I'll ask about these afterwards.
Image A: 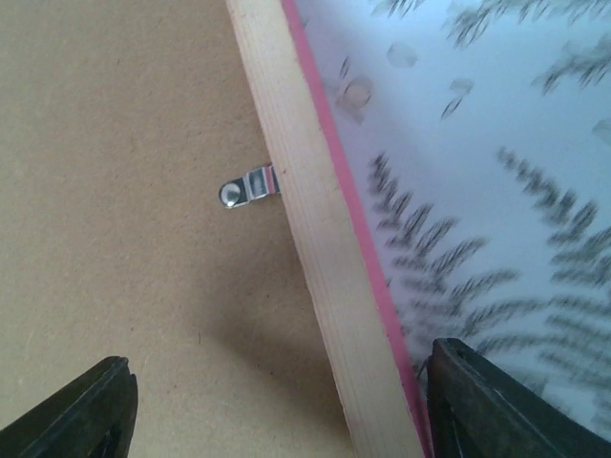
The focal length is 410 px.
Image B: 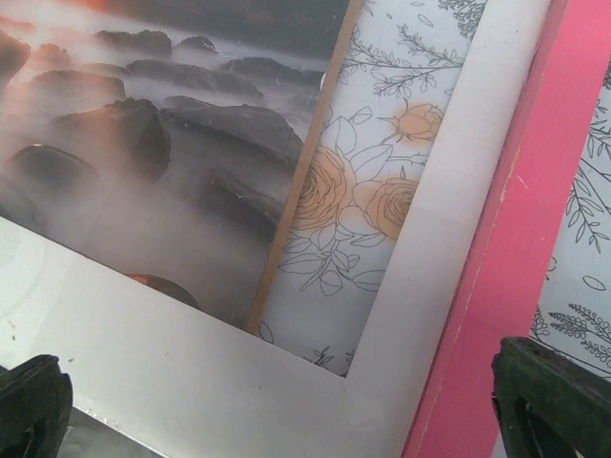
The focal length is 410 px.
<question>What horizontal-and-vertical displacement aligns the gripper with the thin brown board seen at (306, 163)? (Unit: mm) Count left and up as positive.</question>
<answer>-17, 25</answer>
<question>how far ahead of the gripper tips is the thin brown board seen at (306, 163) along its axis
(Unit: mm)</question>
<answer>93</answer>
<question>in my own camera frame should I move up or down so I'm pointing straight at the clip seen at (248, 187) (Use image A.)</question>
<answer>up</answer>
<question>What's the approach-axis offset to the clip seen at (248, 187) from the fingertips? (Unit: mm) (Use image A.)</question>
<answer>42</answer>
